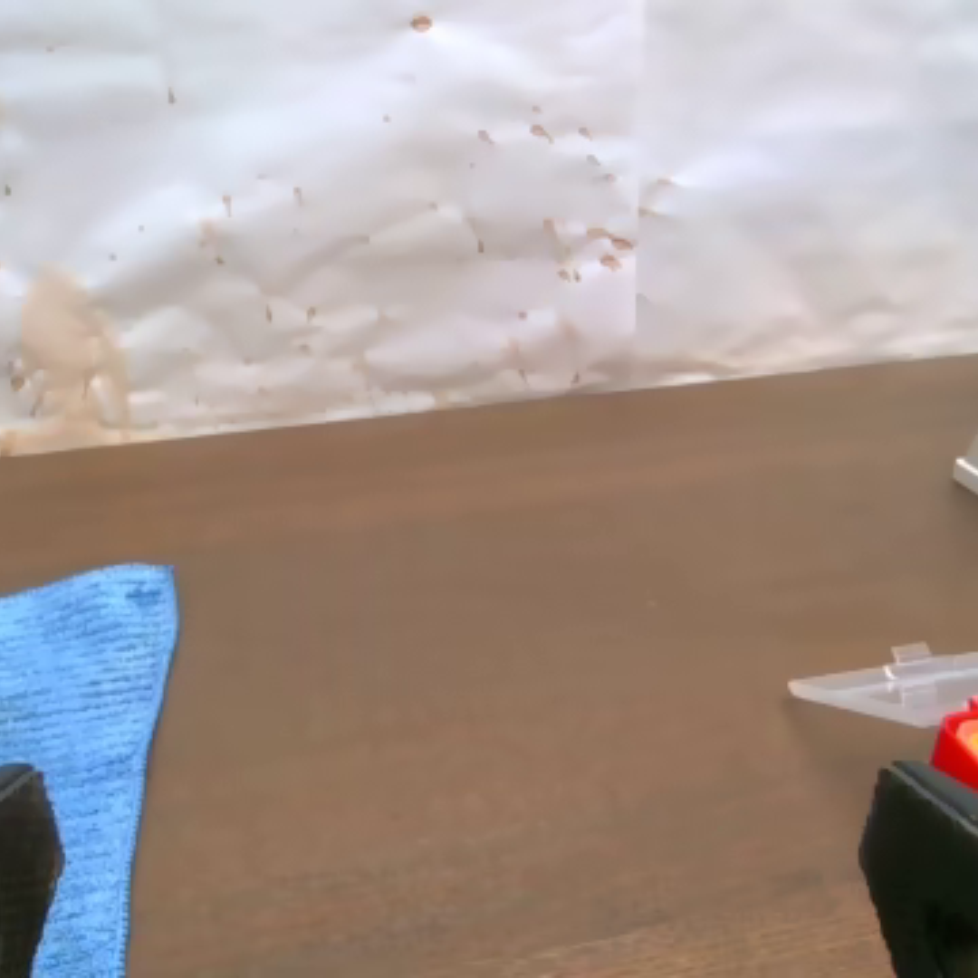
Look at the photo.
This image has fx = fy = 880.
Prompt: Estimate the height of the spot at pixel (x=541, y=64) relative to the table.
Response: 21.9 centimetres

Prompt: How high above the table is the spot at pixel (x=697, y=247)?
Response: 9.8 centimetres

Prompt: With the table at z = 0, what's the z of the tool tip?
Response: 17.3 centimetres

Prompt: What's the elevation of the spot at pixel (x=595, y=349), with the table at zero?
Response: 3.1 centimetres

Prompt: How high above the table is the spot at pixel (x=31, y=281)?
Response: 11.2 centimetres

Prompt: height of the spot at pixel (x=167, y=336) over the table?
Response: 7.0 centimetres

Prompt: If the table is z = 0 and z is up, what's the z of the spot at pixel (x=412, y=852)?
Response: 0.0 centimetres

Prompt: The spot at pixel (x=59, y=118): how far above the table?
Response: 20.5 centimetres

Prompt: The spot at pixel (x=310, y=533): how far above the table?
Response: 0.0 centimetres

